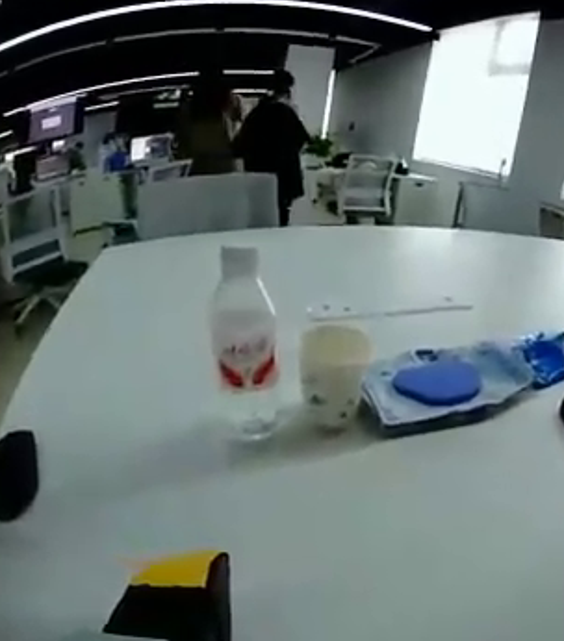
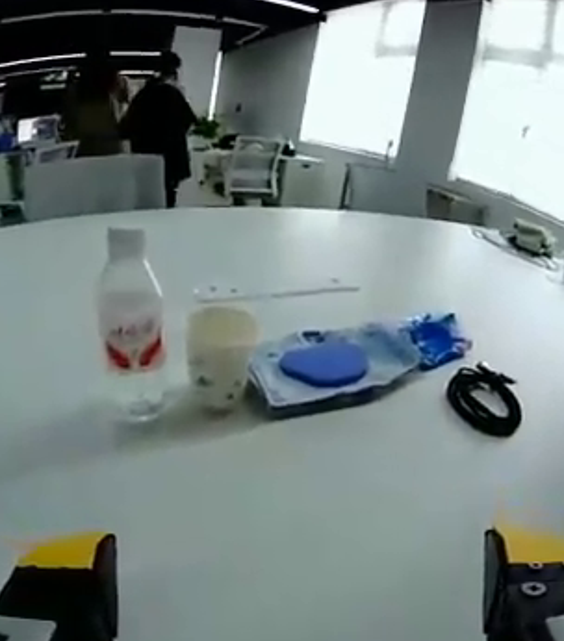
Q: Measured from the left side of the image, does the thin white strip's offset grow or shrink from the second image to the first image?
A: Grow
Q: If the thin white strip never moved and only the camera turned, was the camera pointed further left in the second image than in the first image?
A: No
